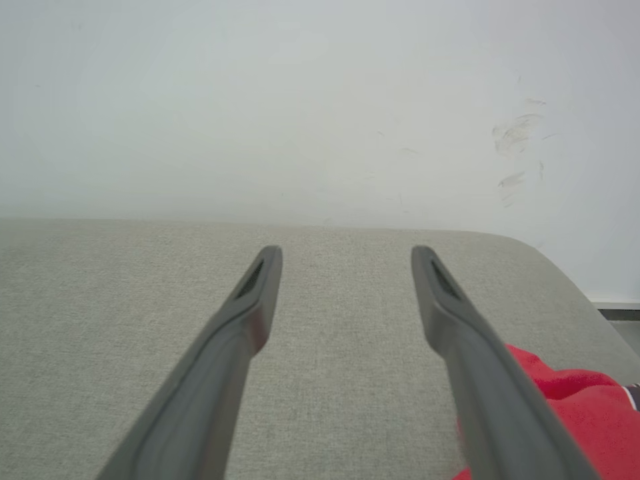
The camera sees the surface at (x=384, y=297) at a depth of 13.6 inches.
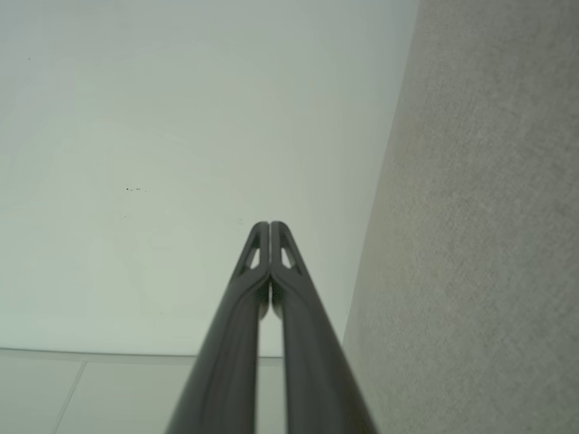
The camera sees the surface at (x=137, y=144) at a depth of 23.5 inches.
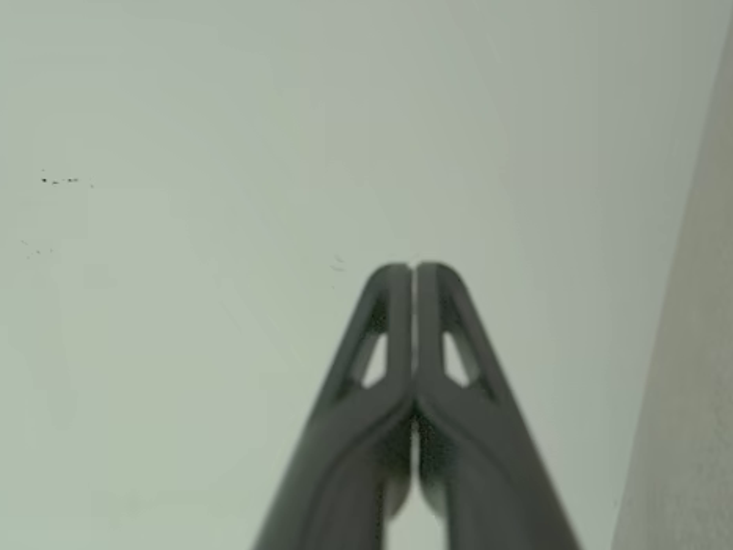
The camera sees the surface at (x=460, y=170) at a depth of 26.2 inches.
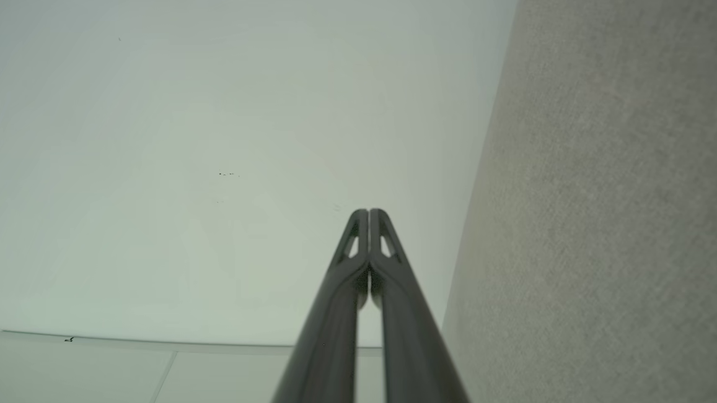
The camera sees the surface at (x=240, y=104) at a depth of 23.6 inches.
